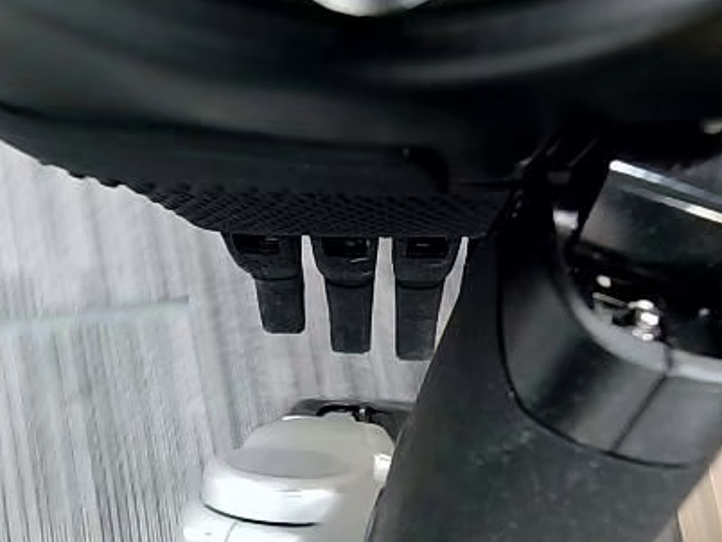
Say the depth of pixel 475,314. [m] Tell me briefly. -> The distance between the lens and pixel 475,314 is 0.066m.
How far away does pixel 9,318 sit from the point where this was shot? [m] Tell me briefly. -> Pixel 9,318 sits 0.506m from the camera.
What's the depth of pixel 121,155 in this frame? [m] Tell me briefly. -> The distance from the camera to pixel 121,155 is 0.063m.
how about pixel 15,157, is it farther than 0.2m from the camera
Return a boolean. -> True
